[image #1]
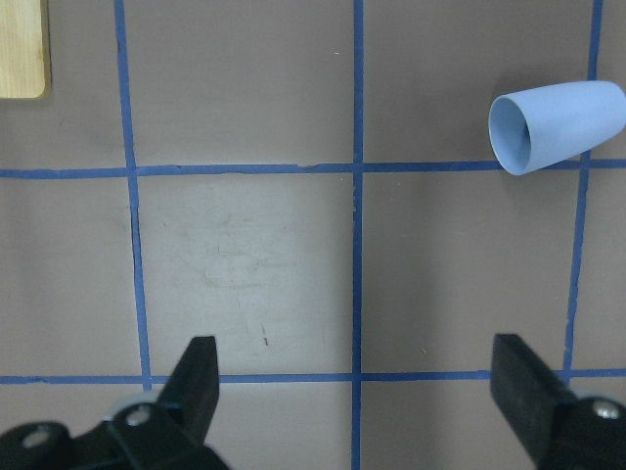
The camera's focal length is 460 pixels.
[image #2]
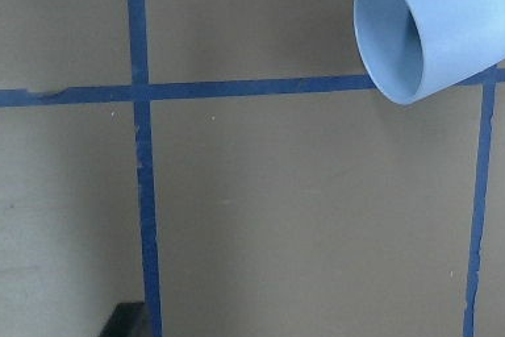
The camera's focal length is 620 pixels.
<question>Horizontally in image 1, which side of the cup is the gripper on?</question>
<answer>left</answer>
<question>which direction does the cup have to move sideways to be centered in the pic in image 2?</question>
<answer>left</answer>
